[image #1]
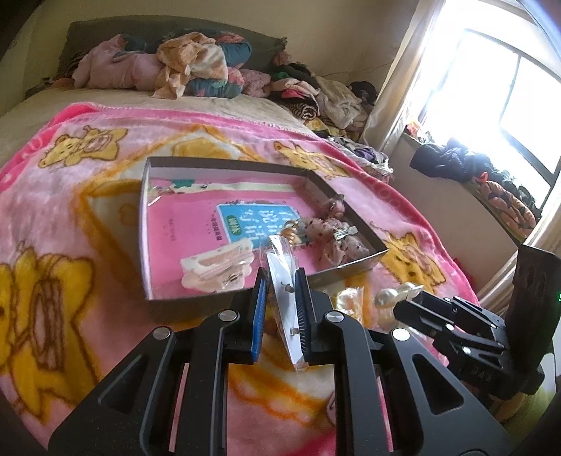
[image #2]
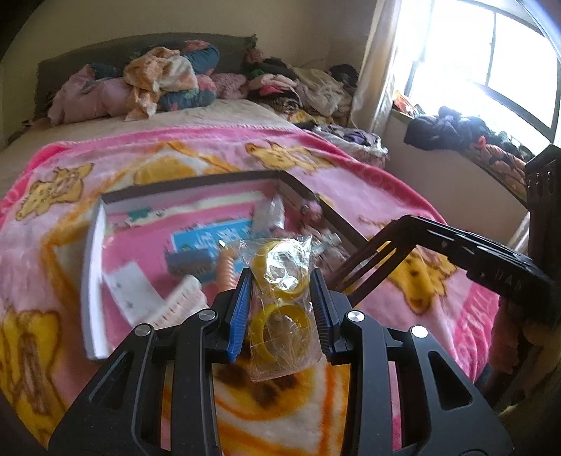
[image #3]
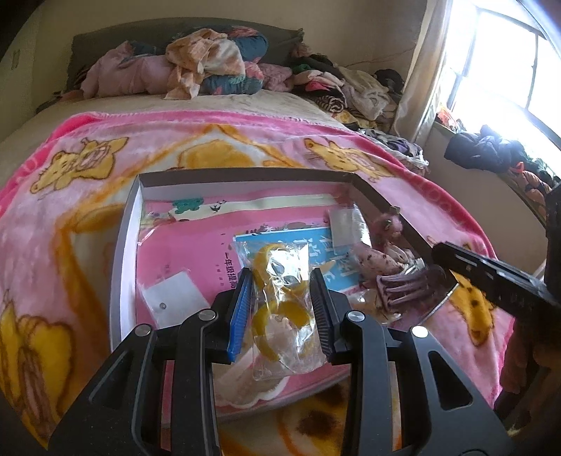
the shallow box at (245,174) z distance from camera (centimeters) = 25.3
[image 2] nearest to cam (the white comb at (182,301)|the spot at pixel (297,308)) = spot at pixel (297,308)
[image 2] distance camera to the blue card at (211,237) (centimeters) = 25.2
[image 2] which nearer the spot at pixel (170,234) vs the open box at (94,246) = open box at (94,246)
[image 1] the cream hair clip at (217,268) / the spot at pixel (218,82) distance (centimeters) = 112.2
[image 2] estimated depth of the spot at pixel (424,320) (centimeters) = 20.6
